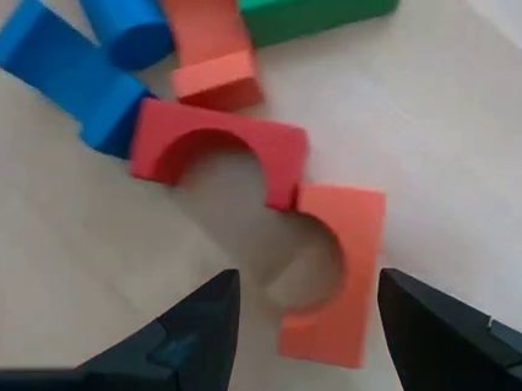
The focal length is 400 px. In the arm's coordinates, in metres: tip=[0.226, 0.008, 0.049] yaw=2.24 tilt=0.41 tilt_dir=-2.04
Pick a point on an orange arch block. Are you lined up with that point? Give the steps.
Orange arch block: pixel (360, 277)
Going straight down, the gripper lands at: (327, 265)
Error right in the picture ≈ 0.014 m
Error up in the picture ≈ -0.001 m
Picture right, in the arm's axes = (cos(yaw), sin(yaw)) = (cos(2.24), sin(2.24)) = (-0.620, 0.784)
Picture up, in the arm's axes = (-sin(yaw), cos(yaw)) = (-0.784, -0.620)
Move = error right × picture right + error up × picture up = 0.014 × (-0.620, 0.784) + (-0.001) × (-0.784, -0.620) = (-0.008, 0.012) m
Goal = tip + move = (0.226, 0.008) + (-0.008, 0.012) = (0.218, 0.020) m
Distance to move = √((-0.008)² + 0.012²) = 0.014 m
Lined up (within 0.02 m)? 0.014 < 0.02, so yes
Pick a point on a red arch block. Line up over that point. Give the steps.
Red arch block: pixel (235, 124)
Going straight down, the gripper lands at: (327, 265)
Error right in the picture ≈ -0.030 m
Error up in the picture ≈ 0.053 m
Picture right, in the arm's axes = (cos(yaw), sin(yaw)) = (cos(2.24), sin(2.24)) = (-0.620, 0.784)
Picture up, in the arm's axes = (-sin(yaw), cos(yaw)) = (-0.784, -0.620)
Move = error right × picture right + error up × picture up = -0.030 × (-0.620, 0.784) + 0.053 × (-0.784, -0.620) = (-0.023, -0.056) m
Goal = tip + move = (0.226, 0.008) + (-0.023, -0.056) = (0.203, -0.048) m
Distance to move = √((-0.023)² + (-0.056)²) = 0.061 m
Lined up already (within 0.02 m)? 0.061 ≥ 0.02, so no
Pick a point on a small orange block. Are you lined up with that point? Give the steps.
Small orange block: pixel (212, 55)
Going straight down, the gripper lands at: (327, 265)
Error right in the picture ≈ -0.042 m
Error up in the picture ≈ 0.083 m
Picture right, in the arm's axes = (cos(yaw), sin(yaw)) = (cos(2.24), sin(2.24)) = (-0.620, 0.784)
Picture up, in the arm's axes = (-sin(yaw), cos(yaw)) = (-0.784, -0.620)
Move = error right × picture right + error up × picture up = -0.042 × (-0.620, 0.784) + 0.083 × (-0.784, -0.620) = (-0.039, -0.084) m
Goal = tip + move = (0.226, 0.008) + (-0.039, -0.084) = (0.187, -0.076) m
Distance to move = √((-0.039)² + (-0.084)²) = 0.093 m
Lined up (within 0.02 m)? 0.093 ≥ 0.02, so no
